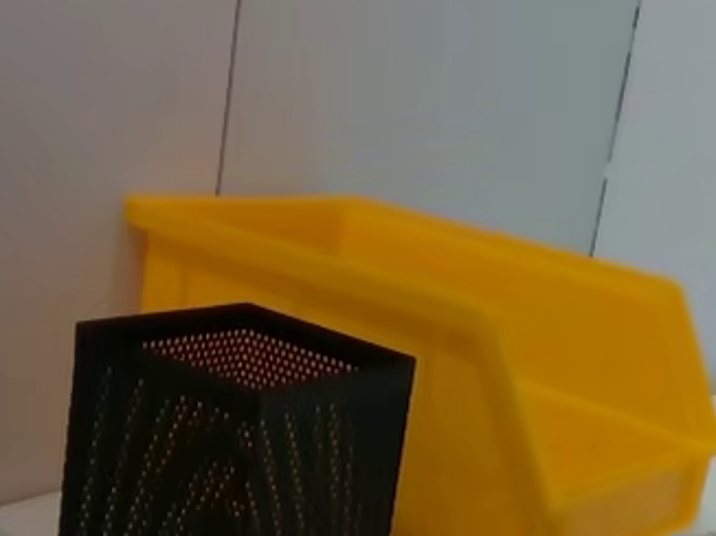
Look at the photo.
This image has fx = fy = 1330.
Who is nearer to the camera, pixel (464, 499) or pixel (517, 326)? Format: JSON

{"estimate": "pixel (464, 499)"}

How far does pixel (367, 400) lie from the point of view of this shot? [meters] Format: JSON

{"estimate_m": 0.387}

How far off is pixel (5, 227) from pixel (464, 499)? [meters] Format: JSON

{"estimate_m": 0.198}

